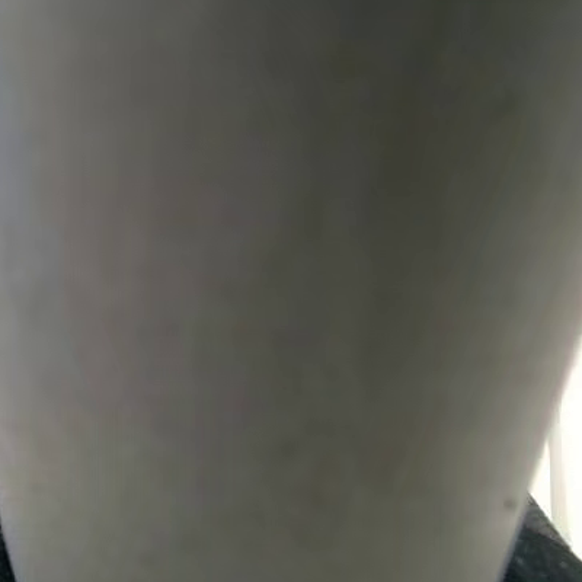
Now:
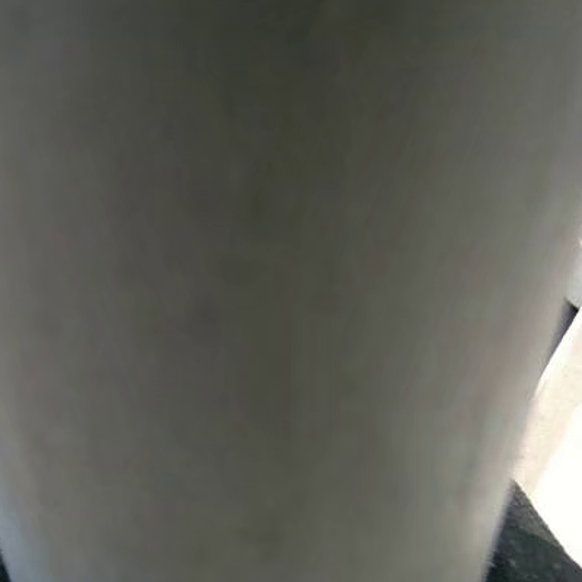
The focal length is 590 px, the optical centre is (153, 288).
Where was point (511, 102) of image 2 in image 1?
out of view
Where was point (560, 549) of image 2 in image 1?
on the gripper
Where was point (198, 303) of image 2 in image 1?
out of view
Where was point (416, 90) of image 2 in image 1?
out of view
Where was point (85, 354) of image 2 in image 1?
out of view
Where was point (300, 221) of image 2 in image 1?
out of view
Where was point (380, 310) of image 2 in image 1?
out of view
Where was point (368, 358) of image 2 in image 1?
out of view
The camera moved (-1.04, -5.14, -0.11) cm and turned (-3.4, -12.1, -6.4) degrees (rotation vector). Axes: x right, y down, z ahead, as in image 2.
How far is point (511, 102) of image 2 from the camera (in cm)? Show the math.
Match in image 1: out of view, so can't triangulate
Depth ~ 4.2 cm
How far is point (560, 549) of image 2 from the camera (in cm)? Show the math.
Match in image 1: it moves with the camera, so can't triangulate
Depth ~ 6.4 cm
